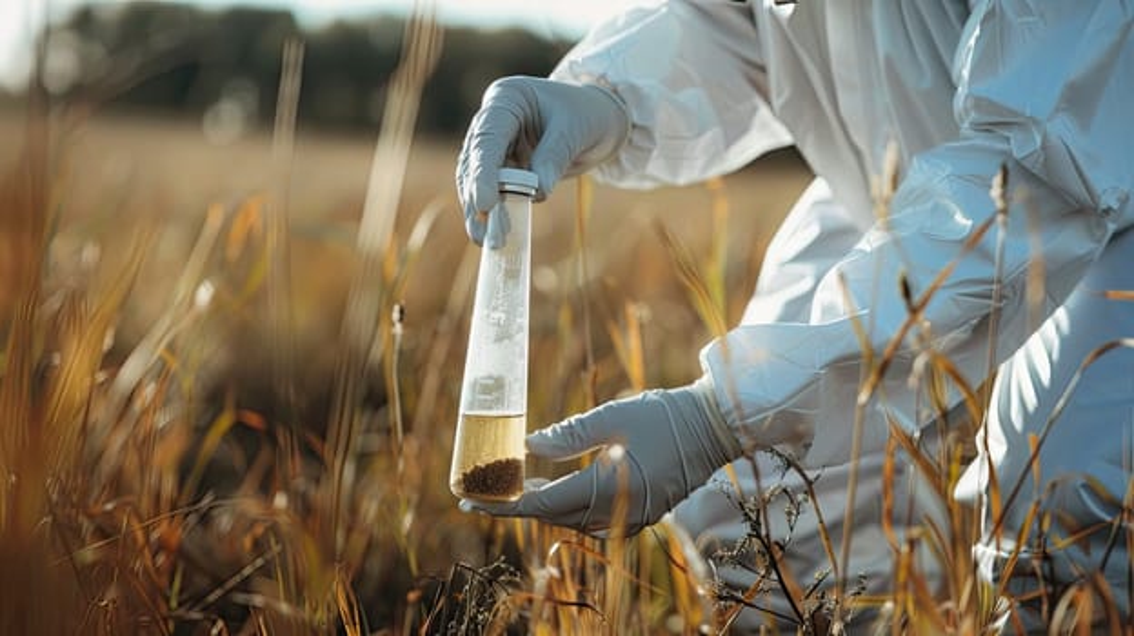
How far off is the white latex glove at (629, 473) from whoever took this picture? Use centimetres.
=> 131.6 cm
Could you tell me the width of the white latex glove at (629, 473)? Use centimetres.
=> 8.4 cm
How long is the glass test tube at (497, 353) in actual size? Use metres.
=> 0.220 m
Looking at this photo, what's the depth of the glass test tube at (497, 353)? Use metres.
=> 1.327 m
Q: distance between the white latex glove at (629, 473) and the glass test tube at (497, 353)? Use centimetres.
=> 12.0 cm
